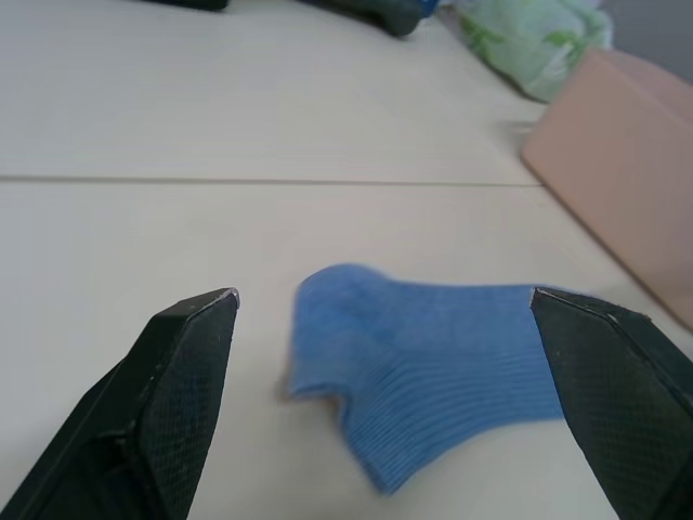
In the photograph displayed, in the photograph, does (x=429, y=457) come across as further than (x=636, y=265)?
No

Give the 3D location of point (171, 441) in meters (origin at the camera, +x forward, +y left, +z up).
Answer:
(0.064, 0.027, -0.028)

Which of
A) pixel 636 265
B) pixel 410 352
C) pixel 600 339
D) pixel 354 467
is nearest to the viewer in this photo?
pixel 600 339

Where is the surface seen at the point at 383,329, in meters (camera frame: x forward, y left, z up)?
(0.198, -0.017, -0.034)

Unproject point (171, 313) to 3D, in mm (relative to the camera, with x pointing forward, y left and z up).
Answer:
(77, 32, -10)

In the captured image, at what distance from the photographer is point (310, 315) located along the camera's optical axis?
7.45 inches

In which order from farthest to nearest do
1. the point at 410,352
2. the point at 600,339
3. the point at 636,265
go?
the point at 636,265 > the point at 410,352 > the point at 600,339

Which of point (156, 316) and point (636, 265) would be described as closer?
point (156, 316)

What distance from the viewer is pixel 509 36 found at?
52.6 centimetres

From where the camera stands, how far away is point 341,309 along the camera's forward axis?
19.6cm

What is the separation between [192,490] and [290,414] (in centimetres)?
8.6

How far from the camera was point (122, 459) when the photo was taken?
5.6 centimetres

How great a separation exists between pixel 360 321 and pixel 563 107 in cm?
29.0

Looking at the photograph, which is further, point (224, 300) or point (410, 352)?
point (410, 352)

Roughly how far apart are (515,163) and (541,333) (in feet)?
1.122

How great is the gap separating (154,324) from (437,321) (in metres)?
0.165

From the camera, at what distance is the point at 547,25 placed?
0.504 meters

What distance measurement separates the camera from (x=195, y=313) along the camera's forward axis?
0.077m

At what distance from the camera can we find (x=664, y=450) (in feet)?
0.197

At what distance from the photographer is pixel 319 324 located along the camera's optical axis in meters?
0.187

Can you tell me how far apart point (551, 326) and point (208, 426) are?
0.074 m

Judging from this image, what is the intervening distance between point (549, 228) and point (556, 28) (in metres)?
0.305

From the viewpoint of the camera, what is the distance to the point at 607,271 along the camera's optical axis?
33.0 centimetres
